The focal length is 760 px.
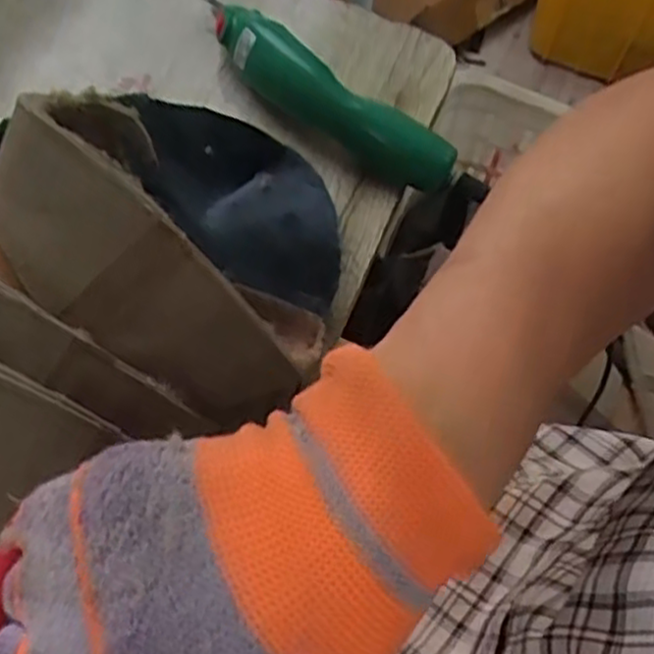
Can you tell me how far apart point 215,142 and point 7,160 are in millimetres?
176

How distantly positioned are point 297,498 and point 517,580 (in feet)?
0.718

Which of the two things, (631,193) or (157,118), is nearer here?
(631,193)

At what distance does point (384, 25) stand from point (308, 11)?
0.227ft

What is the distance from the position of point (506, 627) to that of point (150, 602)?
206mm

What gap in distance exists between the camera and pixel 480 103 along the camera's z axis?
0.876 meters

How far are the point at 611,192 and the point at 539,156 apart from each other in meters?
0.027

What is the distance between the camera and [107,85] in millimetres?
573

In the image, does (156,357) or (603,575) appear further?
(156,357)

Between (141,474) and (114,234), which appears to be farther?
(114,234)

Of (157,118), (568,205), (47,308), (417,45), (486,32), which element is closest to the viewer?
(568,205)

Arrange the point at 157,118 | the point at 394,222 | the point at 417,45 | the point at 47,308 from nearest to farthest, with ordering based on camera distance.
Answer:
the point at 47,308
the point at 157,118
the point at 417,45
the point at 394,222

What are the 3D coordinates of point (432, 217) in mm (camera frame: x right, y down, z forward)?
(130, -135, 942)

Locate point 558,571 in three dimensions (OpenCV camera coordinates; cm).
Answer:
(10.1, 10.6, 32.6)

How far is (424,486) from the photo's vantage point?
7.15 inches

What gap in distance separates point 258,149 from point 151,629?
1.265ft

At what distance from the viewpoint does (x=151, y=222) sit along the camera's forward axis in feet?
1.103

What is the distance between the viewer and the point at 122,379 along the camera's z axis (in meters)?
0.325

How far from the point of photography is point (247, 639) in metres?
0.172

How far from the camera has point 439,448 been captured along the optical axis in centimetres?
18.3

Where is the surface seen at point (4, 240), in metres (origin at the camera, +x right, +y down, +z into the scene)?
(-0.140, -0.037, 0.329)

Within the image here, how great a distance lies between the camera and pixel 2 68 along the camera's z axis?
587 millimetres

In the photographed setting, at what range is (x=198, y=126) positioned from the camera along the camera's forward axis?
486 millimetres
